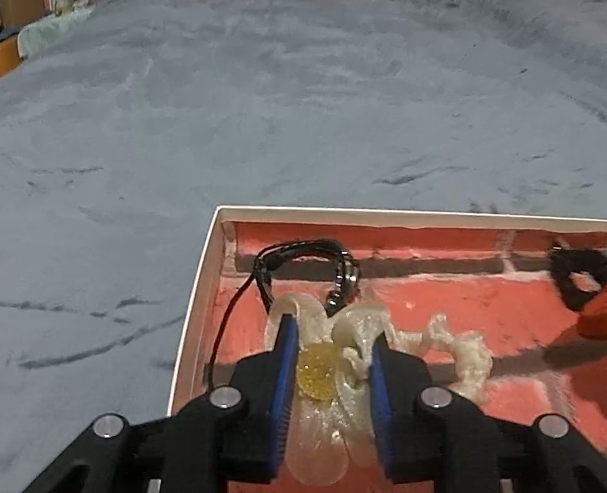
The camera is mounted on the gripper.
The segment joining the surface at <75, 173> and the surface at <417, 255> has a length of 32.5 centimetres.
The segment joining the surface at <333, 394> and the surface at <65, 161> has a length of 38.0 centimetres.
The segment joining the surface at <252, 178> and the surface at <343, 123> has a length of 13.6 centimetres.
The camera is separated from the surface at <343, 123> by 40.6 centimetres.
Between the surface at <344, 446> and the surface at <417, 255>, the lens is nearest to the surface at <344, 446>.
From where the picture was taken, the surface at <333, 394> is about 11.0 centimetres away.
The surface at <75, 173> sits 33.6 centimetres from the camera.
